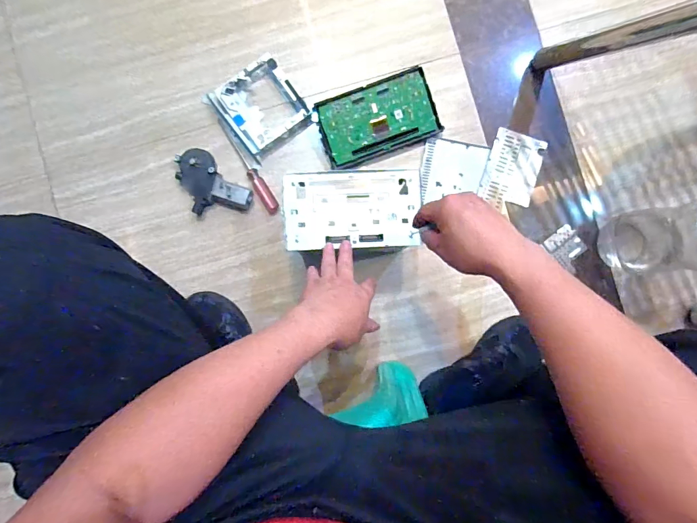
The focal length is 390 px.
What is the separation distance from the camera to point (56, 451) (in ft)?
1.038

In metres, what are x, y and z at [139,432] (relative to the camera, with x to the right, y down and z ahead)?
(-0.156, 0.127, 0.294)

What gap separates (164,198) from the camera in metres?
0.750

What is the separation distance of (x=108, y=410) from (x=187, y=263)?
0.431 metres

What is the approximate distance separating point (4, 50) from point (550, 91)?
41.44 inches

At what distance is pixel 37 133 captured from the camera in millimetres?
762

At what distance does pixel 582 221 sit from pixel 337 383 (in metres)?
0.537

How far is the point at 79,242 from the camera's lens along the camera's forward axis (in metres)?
0.346

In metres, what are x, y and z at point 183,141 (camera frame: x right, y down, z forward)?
(-0.318, -0.232, 0.760)

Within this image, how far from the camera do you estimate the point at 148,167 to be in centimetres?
75.8

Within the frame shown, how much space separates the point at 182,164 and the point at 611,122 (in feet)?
2.626

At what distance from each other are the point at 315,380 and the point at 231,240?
0.991 feet

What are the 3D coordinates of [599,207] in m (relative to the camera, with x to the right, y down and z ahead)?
(0.459, -0.099, 0.720)

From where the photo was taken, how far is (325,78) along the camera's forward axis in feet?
2.456

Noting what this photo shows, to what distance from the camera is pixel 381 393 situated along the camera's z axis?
1.963 ft

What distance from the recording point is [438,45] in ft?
2.465

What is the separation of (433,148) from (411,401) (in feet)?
1.464

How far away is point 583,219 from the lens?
71.9cm
